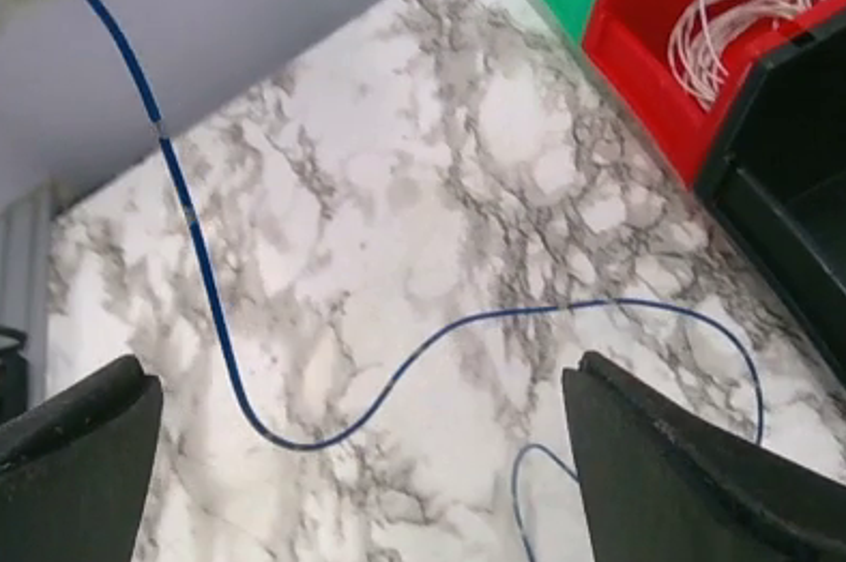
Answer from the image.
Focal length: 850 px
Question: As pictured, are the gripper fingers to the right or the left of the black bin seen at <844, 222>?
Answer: Left.

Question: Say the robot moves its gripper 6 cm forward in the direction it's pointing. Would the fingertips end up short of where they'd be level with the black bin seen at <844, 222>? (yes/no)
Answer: Yes.

